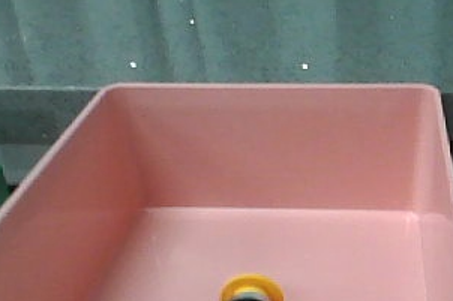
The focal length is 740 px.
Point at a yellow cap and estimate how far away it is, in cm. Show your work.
Position in the image: (240, 285)
Edges: (224, 287), (282, 297)
Apparent span = √((282 − 224)² + (297 − 287)²) = 59 px
Physical span ≈ 3.4 cm
Distance from the camera = focal length × physical span / apparent span = 740 × 3.4 / 59 = 42.6 cm
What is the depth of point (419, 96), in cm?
52.3
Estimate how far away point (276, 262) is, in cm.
50.8
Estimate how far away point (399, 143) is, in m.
0.537
